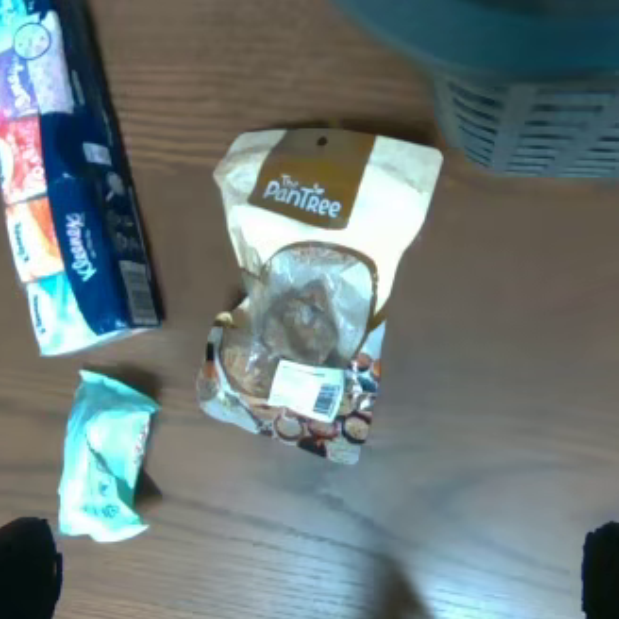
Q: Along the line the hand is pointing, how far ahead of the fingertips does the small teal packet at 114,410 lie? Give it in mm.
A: Around 287 mm
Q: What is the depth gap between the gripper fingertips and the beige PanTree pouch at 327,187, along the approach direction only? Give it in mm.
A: Around 321 mm
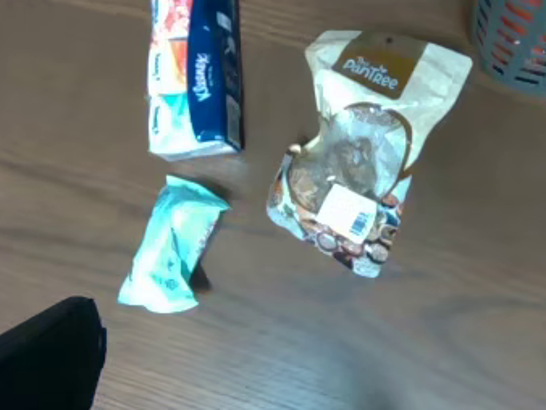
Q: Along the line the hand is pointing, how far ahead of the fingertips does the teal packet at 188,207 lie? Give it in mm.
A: Around 317 mm
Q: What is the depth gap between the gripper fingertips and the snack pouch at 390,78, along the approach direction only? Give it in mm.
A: Around 378 mm
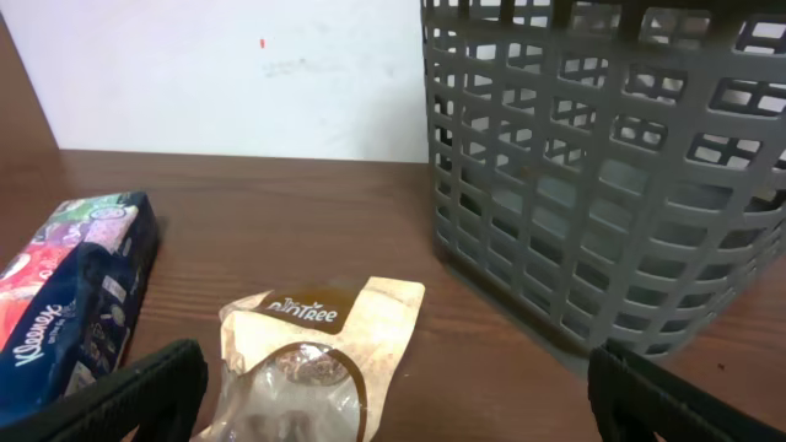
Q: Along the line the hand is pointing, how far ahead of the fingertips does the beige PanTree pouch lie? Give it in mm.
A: Around 128 mm
